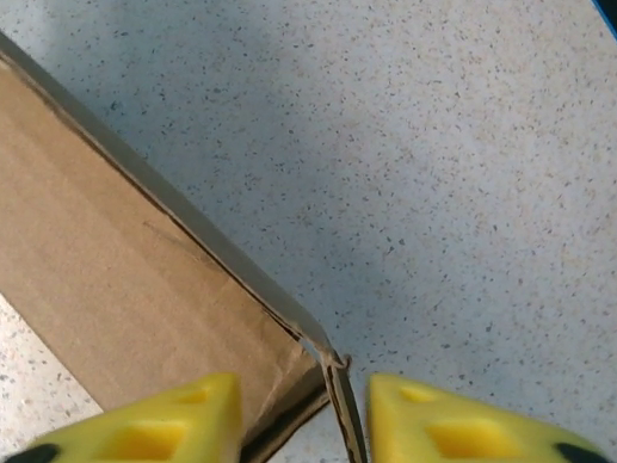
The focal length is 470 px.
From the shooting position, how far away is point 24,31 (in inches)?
13.09

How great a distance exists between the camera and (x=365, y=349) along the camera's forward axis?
0.953 ft

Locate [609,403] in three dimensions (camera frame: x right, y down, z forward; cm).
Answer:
(18.9, 10.9, 29.9)

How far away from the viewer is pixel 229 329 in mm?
128

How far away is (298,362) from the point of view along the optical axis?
0.417 ft

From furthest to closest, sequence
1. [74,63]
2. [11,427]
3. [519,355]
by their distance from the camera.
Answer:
1. [74,63]
2. [519,355]
3. [11,427]

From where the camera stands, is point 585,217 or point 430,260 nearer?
point 430,260

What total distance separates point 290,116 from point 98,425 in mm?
292

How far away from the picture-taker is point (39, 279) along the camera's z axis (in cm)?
12.9

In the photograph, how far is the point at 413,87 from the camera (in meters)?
0.36

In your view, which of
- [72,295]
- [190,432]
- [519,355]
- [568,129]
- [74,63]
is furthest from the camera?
[568,129]

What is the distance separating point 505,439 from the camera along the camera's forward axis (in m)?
0.07

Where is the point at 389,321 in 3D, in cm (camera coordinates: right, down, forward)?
(5.1, 5.7, 29.8)

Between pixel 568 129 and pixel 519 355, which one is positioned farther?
pixel 568 129

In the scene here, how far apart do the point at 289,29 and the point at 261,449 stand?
324 mm

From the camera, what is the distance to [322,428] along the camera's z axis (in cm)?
27.2

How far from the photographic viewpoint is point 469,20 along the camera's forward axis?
0.39 metres

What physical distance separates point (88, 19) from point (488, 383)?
38.0 cm

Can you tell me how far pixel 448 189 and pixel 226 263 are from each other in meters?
0.24

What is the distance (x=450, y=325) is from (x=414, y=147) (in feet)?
0.42

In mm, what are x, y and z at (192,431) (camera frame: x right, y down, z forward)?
(-17, 29, 68)

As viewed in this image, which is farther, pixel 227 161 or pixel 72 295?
pixel 227 161

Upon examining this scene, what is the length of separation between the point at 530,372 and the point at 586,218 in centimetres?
12.4
